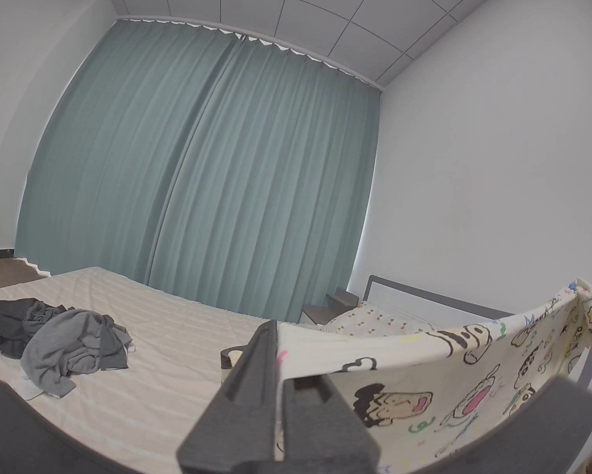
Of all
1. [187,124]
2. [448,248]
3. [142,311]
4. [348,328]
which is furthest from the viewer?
[187,124]

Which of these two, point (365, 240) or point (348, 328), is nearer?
point (348, 328)

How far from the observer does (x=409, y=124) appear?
1454 millimetres

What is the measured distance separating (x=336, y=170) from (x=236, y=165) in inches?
35.00

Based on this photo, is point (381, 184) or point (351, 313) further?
point (381, 184)

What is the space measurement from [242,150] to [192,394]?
62.22 inches

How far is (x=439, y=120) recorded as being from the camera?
112.4 centimetres

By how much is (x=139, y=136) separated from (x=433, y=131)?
2.270 meters

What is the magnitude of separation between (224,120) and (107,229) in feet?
4.372

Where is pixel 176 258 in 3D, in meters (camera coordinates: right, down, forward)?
(-0.897, 0.172, 1.380)

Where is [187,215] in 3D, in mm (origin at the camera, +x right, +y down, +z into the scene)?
(-813, -157, 1391)

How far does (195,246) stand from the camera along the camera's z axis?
4.686 feet

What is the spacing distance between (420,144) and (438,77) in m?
0.599

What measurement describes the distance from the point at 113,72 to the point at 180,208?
64.44 inches

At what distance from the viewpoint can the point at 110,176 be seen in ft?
3.906

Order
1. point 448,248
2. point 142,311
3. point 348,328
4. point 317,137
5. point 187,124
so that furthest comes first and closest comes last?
point 317,137 > point 187,124 > point 348,328 > point 448,248 > point 142,311

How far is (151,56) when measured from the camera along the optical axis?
1193 mm

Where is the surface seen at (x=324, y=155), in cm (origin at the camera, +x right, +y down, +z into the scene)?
(26.1, -72.7, 173.1)

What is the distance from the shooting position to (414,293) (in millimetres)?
1098

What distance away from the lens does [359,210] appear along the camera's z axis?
6.034 feet

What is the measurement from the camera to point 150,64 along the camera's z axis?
1.201 meters

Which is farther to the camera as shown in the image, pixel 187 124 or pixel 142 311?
pixel 187 124

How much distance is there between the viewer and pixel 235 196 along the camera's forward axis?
1.508 meters
